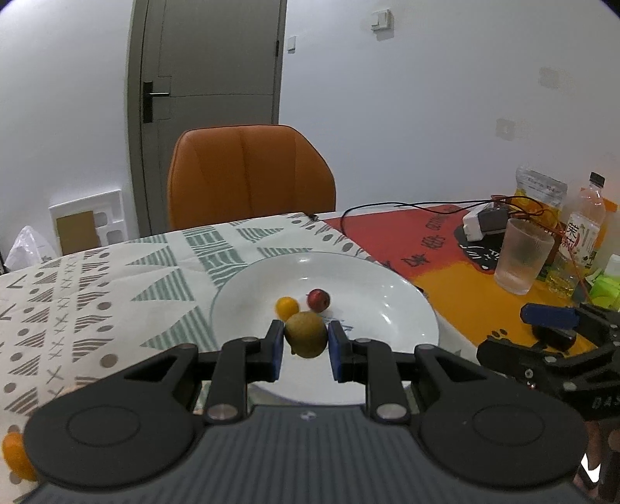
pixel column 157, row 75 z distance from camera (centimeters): 112.7
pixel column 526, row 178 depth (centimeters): 51.2
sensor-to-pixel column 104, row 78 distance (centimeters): 97.4
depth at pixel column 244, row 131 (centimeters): 74.0
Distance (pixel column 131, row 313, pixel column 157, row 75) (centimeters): 145.1
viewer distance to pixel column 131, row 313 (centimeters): 26.6
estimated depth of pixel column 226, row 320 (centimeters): 23.8
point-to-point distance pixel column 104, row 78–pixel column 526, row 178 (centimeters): 177.5
